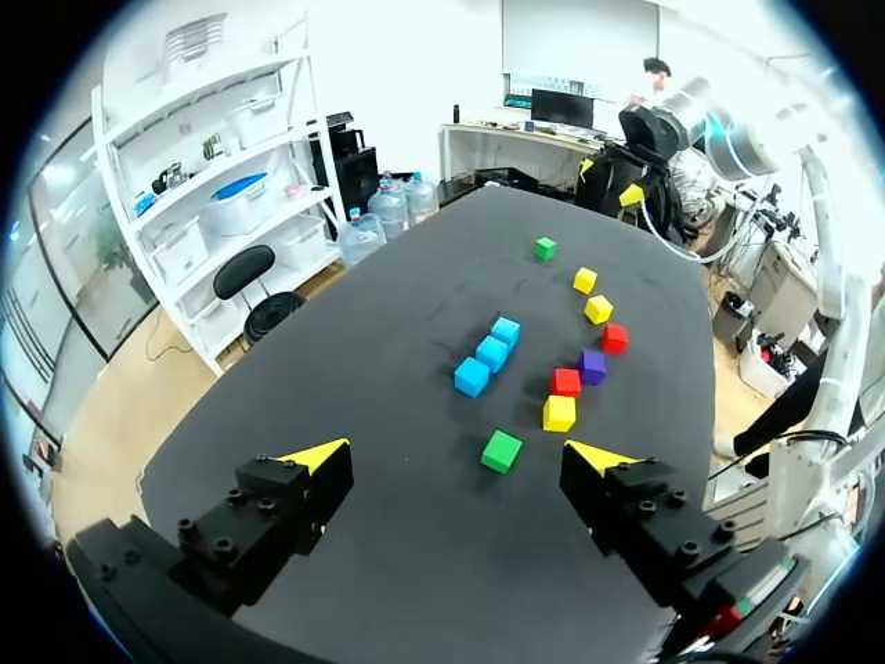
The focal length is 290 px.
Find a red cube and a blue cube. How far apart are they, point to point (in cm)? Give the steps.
Red cube: pixel (567, 379), depth ≈ 32.2 cm
Blue cube: pixel (472, 374), depth ≈ 33.1 cm
Offset in the image plane ≈ 11.3 cm
Depth offset = 33.1 - 32.2 = 0.9 cm
Straight-line distance = √(offset in the image plane² + depth offset²) = √(11.3² + 0.9²) = 11.3 cm
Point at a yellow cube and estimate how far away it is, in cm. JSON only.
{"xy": [560, 411], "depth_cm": 29.4}
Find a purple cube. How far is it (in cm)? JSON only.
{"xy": [591, 363], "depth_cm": 33.6}
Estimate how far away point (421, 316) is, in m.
0.438
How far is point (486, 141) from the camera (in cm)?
284.4
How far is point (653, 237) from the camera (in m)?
0.643
